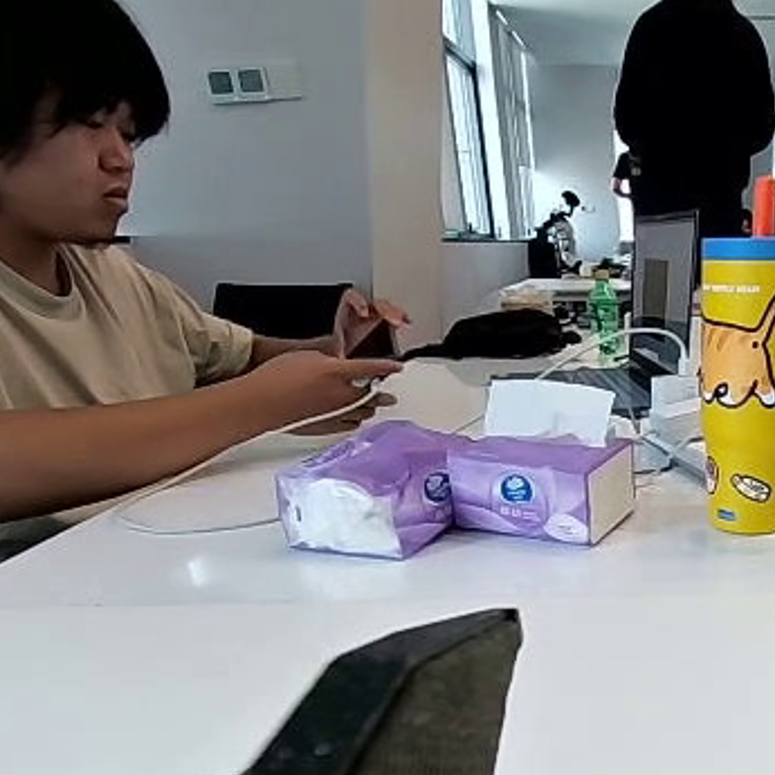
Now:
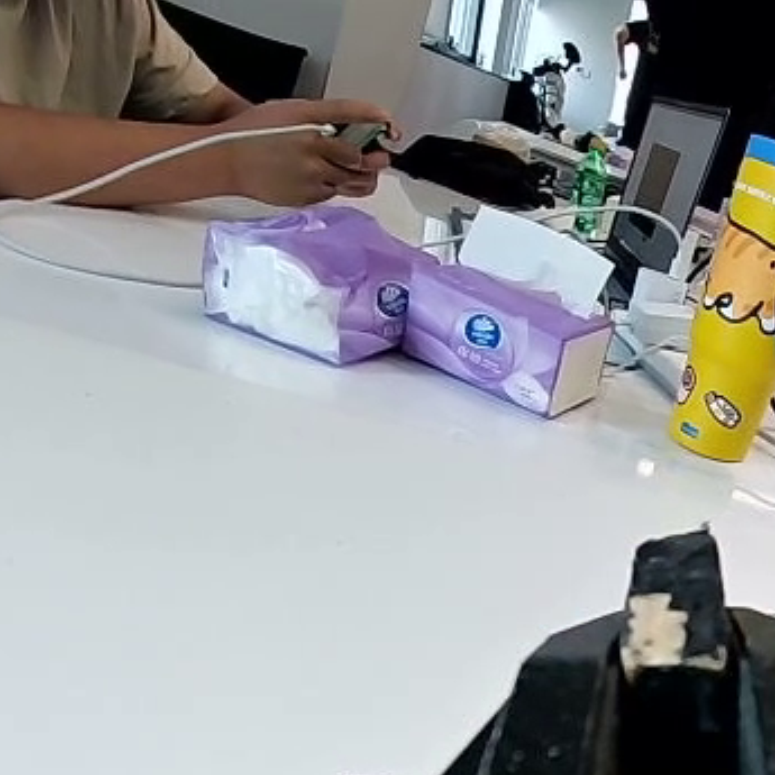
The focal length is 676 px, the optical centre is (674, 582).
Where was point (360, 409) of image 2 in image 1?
[425, 593]
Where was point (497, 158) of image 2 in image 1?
[519, 319]
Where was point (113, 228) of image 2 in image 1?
[215, 495]
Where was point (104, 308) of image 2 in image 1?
[212, 570]
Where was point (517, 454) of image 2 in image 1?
[567, 591]
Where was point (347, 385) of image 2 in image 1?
[415, 573]
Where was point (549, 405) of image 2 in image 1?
[589, 534]
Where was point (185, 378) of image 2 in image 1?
[279, 612]
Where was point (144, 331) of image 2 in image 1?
[245, 580]
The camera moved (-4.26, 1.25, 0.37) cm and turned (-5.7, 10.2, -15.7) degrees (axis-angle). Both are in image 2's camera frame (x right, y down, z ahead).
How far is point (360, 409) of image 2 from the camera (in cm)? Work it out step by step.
Match in image 1: (425, 593)
Lens distortion: small
With the camera's turn undone = (425, 593) rotated by (5.7, -10.2, 15.7) degrees = (292, 432)
Disparity in x = 292 - 360 = -68 px
Pixels from centre = 292 - 674 = -382 px
Depth = (focal length × move right - pixels from centre × move ahead) / disparity = (676 × (-4.26) - (-382) × 0.37) / (-68) = (-2879.76 - (-141.34)) / (-68) = -2738.42 / (-68) = 40.3 cm
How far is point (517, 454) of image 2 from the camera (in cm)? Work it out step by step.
Match in image 1: (567, 591)
Lens distortion: small
With the camera's turn undone = (567, 591) rotated by (5.7, -10.2, 15.7) degrees = (450, 475)
Disparity in x = 450 - 517 = -67 px
Pixels from centre = 450 - 674 = -224 px
Depth = (focal length × move right - pixels from centre × move ahead) / disparity = (676 × (-4.26) - (-224) × 0.37) / (-67) = (-2879.76 - (-82.88)) / (-67) = -2796.88 / (-67) = 41.7 cm
